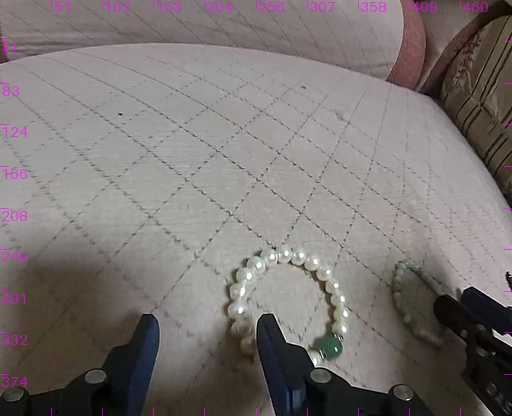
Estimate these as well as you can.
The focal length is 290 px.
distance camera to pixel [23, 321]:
9 cm
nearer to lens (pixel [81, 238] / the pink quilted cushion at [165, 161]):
Pixel [81, 238]
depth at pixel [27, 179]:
14 cm
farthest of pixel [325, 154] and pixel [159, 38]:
Pixel [159, 38]
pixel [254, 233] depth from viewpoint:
16 cm
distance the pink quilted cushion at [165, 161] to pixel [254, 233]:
7 cm
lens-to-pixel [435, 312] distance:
16 cm
